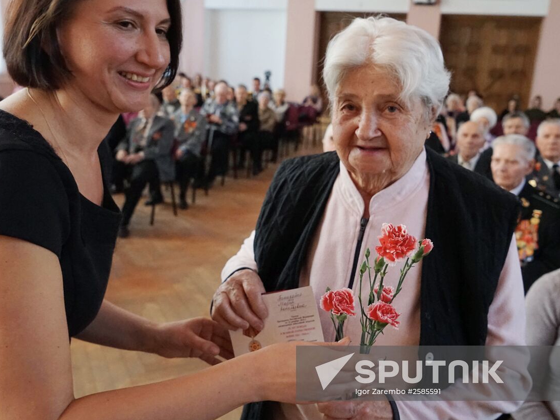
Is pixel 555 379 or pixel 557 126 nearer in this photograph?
pixel 555 379

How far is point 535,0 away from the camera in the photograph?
12.6 meters

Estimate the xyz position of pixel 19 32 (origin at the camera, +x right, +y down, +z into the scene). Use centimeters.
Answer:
(-45, -31, 87)

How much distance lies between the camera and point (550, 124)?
14.2 ft

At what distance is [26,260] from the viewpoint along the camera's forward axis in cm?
73

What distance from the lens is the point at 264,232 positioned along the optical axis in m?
1.46

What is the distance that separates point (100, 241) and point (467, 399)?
2.99 ft

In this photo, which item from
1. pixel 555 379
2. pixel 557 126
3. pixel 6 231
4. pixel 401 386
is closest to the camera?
pixel 6 231

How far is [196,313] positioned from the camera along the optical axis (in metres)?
3.72

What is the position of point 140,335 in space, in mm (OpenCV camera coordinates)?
(-349, 313, 1263)

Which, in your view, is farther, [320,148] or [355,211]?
[320,148]

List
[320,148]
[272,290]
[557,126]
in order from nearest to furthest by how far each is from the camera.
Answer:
[272,290]
[557,126]
[320,148]

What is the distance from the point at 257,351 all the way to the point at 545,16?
48.2ft

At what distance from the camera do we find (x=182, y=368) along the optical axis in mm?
3046

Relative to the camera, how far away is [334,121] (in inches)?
51.6

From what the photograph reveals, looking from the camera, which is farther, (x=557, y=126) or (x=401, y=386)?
(x=557, y=126)

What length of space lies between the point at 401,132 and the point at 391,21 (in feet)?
0.91

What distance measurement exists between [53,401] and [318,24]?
50.0ft

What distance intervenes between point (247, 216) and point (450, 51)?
10.6 m

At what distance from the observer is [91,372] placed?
2.94 meters

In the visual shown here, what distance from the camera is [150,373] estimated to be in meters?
2.97

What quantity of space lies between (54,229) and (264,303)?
22.8 inches

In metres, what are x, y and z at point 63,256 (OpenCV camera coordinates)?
(-0.36, 0.08, 0.84)
